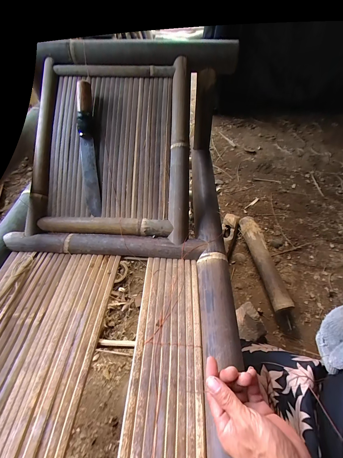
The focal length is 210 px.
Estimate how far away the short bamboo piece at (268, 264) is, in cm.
81.1
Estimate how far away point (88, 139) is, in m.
0.53
